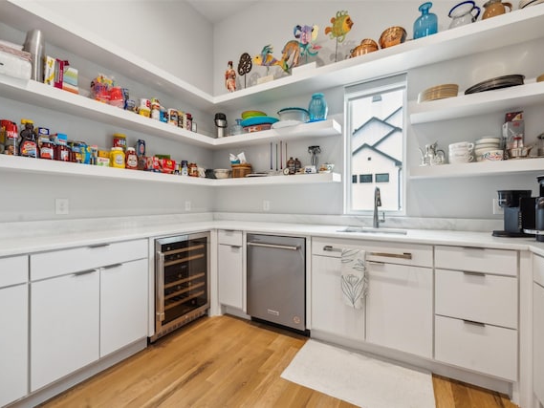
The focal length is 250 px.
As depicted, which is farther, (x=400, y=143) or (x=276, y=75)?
(x=276, y=75)

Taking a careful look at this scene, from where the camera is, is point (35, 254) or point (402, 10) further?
point (402, 10)

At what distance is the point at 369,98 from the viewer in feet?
8.12

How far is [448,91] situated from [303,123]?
3.80 feet

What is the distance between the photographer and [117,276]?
5.81 ft

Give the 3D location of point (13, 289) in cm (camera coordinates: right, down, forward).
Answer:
(-129, 43, 133)

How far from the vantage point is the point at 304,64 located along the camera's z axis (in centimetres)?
256

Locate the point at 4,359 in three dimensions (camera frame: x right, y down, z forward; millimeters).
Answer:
(-1315, 767, 1300)

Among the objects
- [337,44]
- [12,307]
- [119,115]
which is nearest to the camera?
[12,307]

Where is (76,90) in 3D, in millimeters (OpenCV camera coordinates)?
(-1388, -813, 1864)

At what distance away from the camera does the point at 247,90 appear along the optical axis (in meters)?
2.68

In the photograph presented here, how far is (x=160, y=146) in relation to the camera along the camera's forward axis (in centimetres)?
271

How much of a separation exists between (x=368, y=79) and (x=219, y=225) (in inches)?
78.1

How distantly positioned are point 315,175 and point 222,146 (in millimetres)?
1343

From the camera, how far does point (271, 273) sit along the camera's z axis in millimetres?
2201

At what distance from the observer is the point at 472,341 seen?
57.5 inches

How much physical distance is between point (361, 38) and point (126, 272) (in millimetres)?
2833

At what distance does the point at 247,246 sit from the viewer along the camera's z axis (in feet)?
7.65

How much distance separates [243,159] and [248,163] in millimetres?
76

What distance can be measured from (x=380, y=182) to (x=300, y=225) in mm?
904

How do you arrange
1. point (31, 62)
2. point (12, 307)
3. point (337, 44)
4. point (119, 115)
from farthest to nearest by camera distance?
point (337, 44) > point (119, 115) > point (31, 62) > point (12, 307)

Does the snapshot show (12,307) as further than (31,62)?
No

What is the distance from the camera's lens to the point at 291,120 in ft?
7.88
